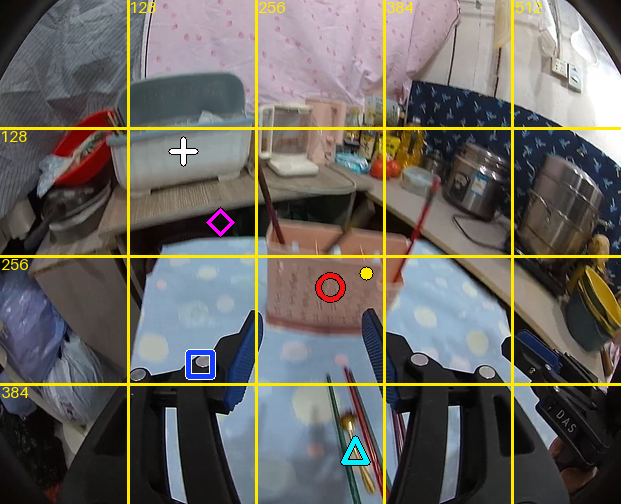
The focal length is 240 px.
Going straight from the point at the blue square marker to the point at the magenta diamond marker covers 60.9 centimetres.
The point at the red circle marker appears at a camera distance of 29.6 centimetres.
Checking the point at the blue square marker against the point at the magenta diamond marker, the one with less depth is the point at the blue square marker.
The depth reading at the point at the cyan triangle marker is 20.6 centimetres.
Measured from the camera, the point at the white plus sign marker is 48.9 centimetres away.
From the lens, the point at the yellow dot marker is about 28.0 centimetres away.
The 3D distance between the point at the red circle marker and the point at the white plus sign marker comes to 48.6 centimetres.
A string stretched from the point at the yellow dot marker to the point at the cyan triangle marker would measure 22.2 centimetres.
